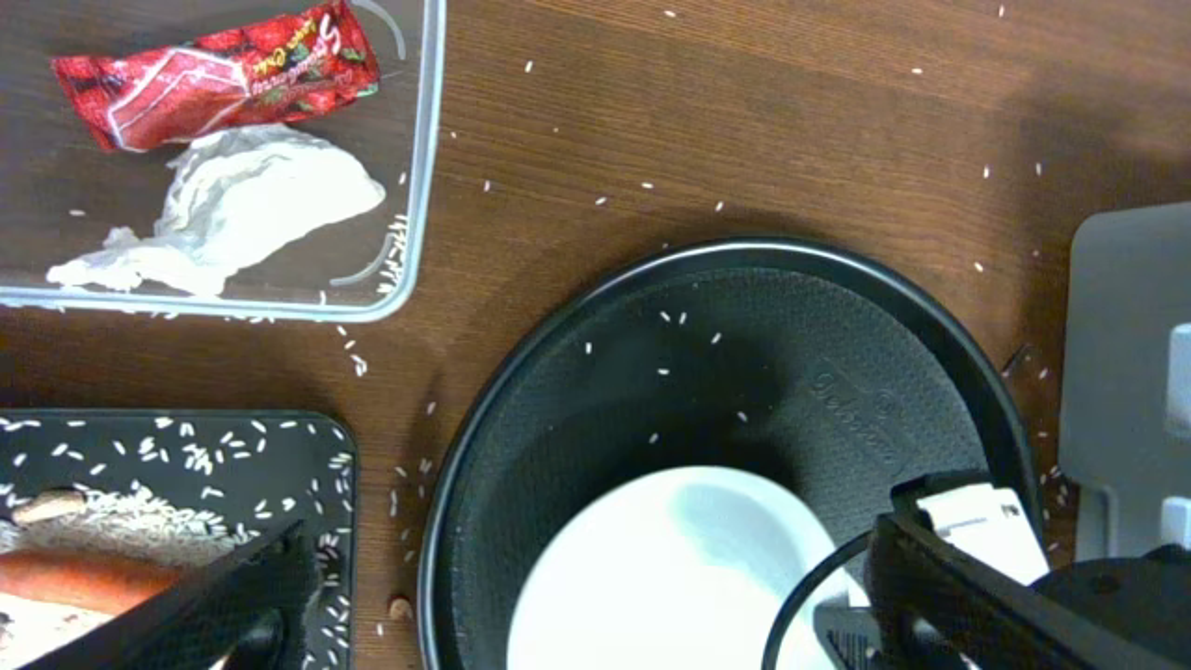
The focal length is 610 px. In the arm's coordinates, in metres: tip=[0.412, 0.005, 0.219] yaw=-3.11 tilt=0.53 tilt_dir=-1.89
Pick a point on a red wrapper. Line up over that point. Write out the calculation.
Red wrapper: at (287, 67)
Going straight down, the gripper lands at: (509, 415)
Offset right in the image ≈ -0.109 m
Offset up in the image ≈ 0.167 m
Image right, in the arm's axes = (cos(yaw), sin(yaw)) = (cos(-3.11), sin(-3.11)) = (-1.000, -0.032)
Image up, in the arm's axes = (-sin(yaw), cos(yaw)) = (0.032, -1.000)
Move = offset right × image right + offset up × image up = -0.109 × (-1.000, -0.032) + 0.167 × (0.032, -1.000) = (0.114, -0.164) m
New position = tip + move = (0.412, 0.005) + (0.114, -0.164) = (0.526, -0.159) m
Distance to move = √(0.114² + (-0.164)²) = 0.200 m
Already lined up (within 0.02 m)? 0.200 ≥ 0.02, so no
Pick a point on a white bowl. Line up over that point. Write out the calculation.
White bowl: at (667, 574)
Going straight down, the gripper lands at: (509, 415)
Offset right in the image ≈ 0.087 m
Offset up in the image ≈ -0.088 m
Image right, in the arm's axes = (cos(yaw), sin(yaw)) = (cos(-3.11), sin(-3.11)) = (-1.000, -0.032)
Image up, in the arm's axes = (-sin(yaw), cos(yaw)) = (0.032, -1.000)
Move = offset right × image right + offset up × image up = 0.087 × (-1.000, -0.032) + (-0.088) × (0.032, -1.000) = (-0.090, 0.085) m
New position = tip + move = (0.412, 0.005) + (-0.090, 0.085) = (0.322, 0.090) m
Distance to move = √((-0.090)² + 0.085²) = 0.124 m
Already lined up (within 0.02 m)? 0.124 ≥ 0.02, so no
